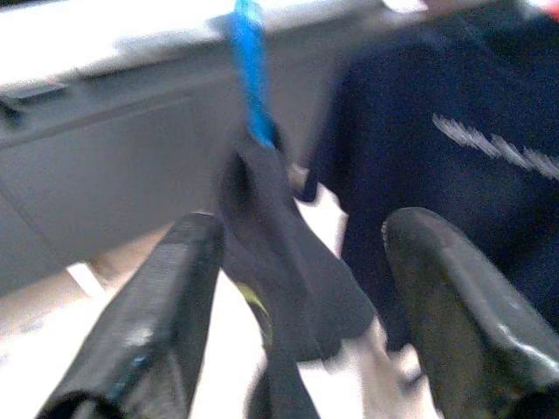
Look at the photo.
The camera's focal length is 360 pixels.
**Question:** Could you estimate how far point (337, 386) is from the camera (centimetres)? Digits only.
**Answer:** 79.5

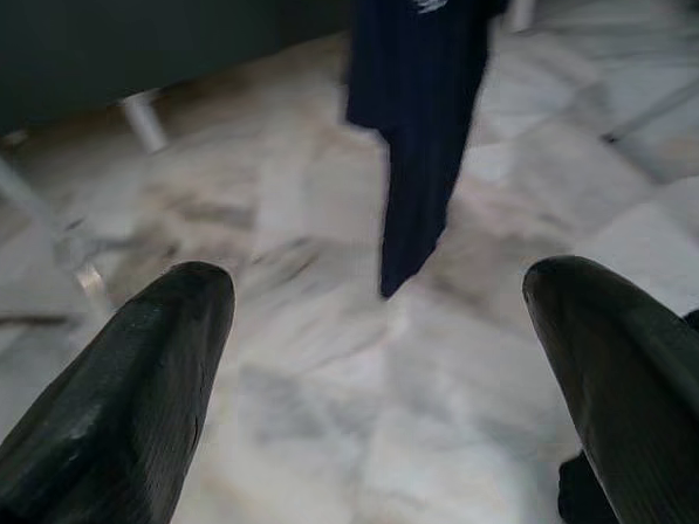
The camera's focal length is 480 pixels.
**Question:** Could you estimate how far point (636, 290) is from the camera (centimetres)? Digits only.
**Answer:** 7.9

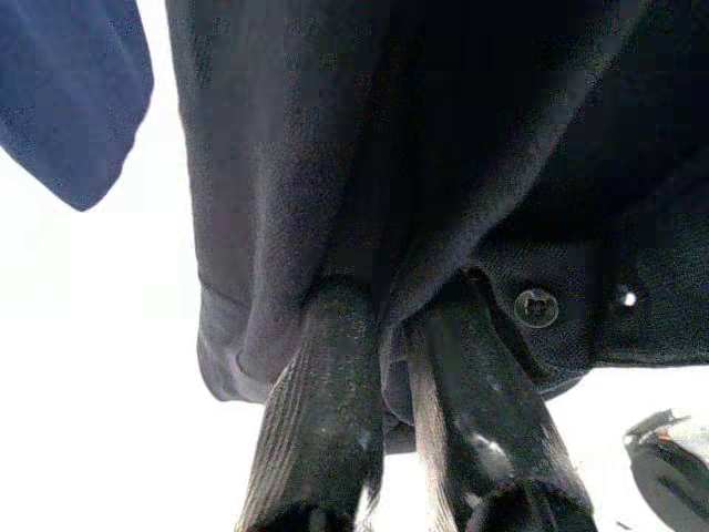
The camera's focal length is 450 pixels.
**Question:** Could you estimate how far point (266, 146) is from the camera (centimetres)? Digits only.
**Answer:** 8.2

